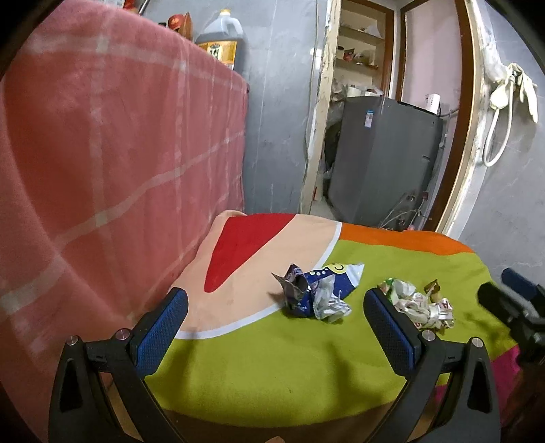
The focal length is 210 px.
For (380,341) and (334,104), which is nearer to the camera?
(380,341)

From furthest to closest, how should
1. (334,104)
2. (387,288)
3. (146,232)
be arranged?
1. (334,104)
2. (387,288)
3. (146,232)

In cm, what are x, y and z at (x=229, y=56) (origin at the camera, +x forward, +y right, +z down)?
(38.9, -11.4, -44.4)

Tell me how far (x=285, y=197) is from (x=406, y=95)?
1.519m

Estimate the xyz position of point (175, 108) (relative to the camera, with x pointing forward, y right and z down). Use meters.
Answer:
(0.152, -0.089, -0.110)

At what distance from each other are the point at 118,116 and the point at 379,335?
189 millimetres

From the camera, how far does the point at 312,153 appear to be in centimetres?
61.8

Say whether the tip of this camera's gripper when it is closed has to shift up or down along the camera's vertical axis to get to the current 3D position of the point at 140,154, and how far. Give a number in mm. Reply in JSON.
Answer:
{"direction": "up", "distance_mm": 90}

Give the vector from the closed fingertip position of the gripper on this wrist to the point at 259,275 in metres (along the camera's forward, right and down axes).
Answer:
(0.072, -0.014, 0.010)

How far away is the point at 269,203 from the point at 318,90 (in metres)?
0.405

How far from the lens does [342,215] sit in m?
1.303

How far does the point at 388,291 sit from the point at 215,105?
0.322 m

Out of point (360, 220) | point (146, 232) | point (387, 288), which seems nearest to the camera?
point (146, 232)

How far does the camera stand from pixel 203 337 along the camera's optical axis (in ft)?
0.448

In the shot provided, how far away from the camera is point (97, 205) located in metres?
0.089

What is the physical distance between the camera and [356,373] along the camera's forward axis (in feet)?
0.400

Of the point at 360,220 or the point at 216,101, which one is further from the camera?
the point at 360,220

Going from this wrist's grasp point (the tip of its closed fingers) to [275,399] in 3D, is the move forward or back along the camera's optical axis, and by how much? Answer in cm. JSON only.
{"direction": "back", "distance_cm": 2.7}

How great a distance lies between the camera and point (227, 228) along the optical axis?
0.293m

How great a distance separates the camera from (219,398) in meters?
0.099

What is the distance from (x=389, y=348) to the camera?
0.235 feet

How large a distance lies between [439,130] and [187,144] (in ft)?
4.327

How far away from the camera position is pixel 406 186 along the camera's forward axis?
1021 mm

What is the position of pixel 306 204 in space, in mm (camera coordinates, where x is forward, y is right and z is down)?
(714, 113, -87)

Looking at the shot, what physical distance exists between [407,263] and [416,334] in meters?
0.226

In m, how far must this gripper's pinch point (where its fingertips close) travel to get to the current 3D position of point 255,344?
0.052

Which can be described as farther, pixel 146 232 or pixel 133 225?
pixel 146 232
